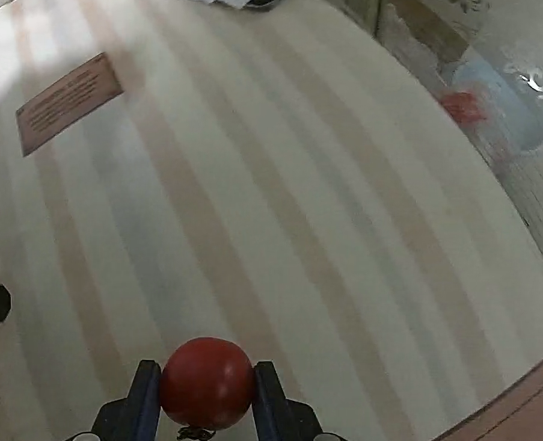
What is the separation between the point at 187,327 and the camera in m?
0.145

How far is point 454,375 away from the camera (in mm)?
130

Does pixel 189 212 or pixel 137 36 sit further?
pixel 137 36

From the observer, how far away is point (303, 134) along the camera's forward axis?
172 millimetres

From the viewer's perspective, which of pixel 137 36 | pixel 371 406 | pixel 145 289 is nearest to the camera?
pixel 371 406

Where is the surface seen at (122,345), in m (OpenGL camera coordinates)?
(-0.063, -0.053, -0.144)

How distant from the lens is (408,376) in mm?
132

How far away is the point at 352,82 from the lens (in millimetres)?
181

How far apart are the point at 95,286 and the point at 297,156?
11.0cm

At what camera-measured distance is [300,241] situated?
0.154m

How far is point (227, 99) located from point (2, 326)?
16.7 centimetres

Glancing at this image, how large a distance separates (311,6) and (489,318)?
0.196m

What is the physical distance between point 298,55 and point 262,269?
0.119 m

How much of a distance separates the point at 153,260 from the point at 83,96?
0.120 meters

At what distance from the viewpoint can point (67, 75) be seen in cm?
20.7

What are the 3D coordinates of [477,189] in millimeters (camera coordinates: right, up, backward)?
(98, 18, -157)

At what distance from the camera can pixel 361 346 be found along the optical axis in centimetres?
13.8

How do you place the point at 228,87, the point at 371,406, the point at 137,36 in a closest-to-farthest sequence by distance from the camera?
the point at 371,406
the point at 228,87
the point at 137,36

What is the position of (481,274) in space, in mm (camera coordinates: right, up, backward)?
(93, -19, -143)

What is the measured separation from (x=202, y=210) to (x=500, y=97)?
0.278m

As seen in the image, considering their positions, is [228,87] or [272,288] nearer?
[272,288]

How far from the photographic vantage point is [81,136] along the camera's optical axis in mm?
186
